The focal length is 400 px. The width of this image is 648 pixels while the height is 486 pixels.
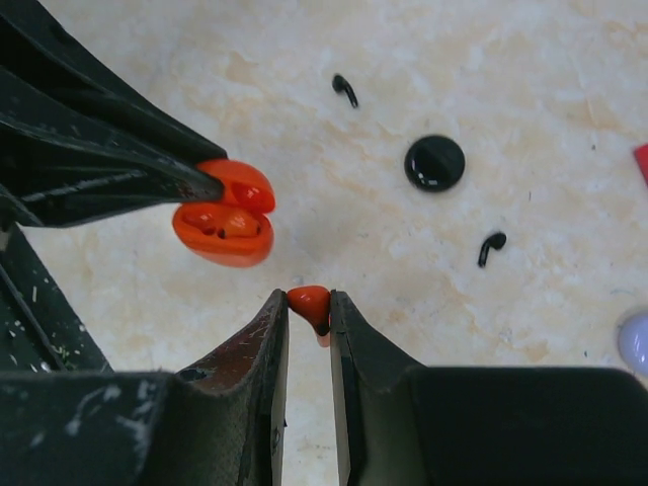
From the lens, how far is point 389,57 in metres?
0.358

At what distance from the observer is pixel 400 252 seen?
32.8 centimetres

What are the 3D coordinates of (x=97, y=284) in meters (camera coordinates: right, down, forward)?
(-0.193, 0.032, 0.336)

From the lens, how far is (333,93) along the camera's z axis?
35.4cm

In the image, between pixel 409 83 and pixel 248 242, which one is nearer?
pixel 248 242

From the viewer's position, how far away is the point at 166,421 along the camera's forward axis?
3.4 cm

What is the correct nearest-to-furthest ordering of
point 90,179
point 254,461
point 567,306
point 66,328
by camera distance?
point 254,461, point 90,179, point 567,306, point 66,328

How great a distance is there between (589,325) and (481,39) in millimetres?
263

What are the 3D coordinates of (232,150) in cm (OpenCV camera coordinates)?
(-8.1, -8.5, 35.0)

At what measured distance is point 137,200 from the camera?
0.183 metres

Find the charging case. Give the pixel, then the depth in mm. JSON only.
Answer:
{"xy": [225, 225], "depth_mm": 184}

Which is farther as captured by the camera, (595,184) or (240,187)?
(595,184)

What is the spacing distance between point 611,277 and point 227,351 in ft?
1.119

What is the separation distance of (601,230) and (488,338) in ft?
0.431

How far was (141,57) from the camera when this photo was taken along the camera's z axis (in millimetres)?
370

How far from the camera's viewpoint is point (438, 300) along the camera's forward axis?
320mm

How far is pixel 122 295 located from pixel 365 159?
23.7 centimetres

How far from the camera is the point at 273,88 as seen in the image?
1.175 ft
